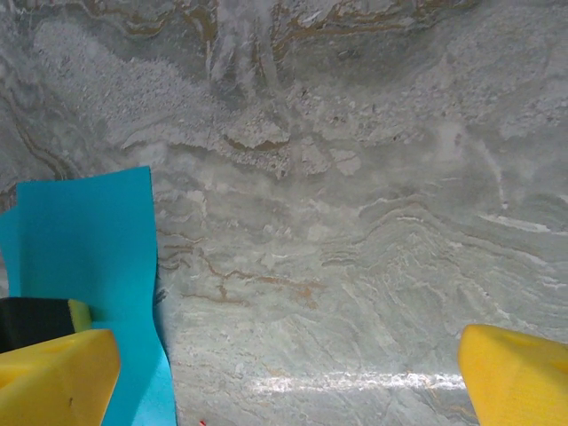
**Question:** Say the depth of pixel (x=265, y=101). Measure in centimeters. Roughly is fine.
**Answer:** 19

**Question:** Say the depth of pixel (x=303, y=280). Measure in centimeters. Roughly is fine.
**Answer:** 18

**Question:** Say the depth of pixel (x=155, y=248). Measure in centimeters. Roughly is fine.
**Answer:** 22

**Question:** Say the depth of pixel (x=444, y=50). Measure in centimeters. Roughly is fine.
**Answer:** 15

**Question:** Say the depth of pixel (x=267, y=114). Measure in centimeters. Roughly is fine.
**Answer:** 19

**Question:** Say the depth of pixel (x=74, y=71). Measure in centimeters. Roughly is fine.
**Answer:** 25

